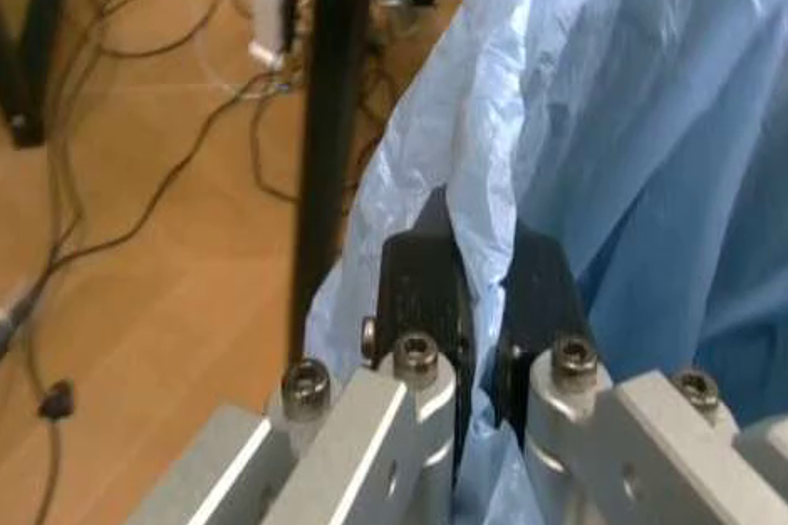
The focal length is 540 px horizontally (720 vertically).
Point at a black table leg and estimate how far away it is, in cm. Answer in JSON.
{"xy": [339, 41], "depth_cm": 39.1}
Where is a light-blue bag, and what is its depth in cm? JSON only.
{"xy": [693, 71], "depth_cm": 15.2}
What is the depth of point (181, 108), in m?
1.221
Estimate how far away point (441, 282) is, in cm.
10.5
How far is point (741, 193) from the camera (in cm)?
18.6
